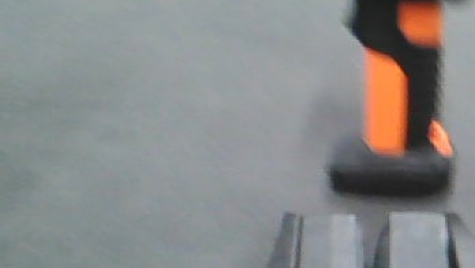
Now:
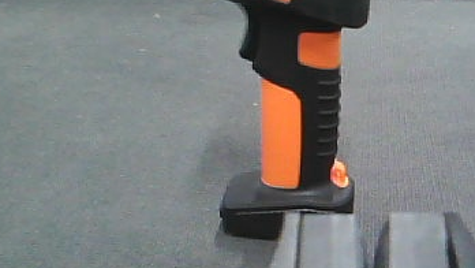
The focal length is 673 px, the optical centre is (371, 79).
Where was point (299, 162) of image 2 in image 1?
[403, 126]
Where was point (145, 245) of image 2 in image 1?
[260, 201]
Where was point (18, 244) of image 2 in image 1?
[150, 196]
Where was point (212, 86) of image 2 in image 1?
[315, 46]
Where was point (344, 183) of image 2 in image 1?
[444, 146]
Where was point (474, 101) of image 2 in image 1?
out of view
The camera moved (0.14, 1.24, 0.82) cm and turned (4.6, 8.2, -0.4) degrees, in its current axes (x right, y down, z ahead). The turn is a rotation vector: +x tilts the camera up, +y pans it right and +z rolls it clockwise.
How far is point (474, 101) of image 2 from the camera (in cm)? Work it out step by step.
Match in image 1: out of view, so can't triangulate
Estimated depth ≈ 58.4 cm
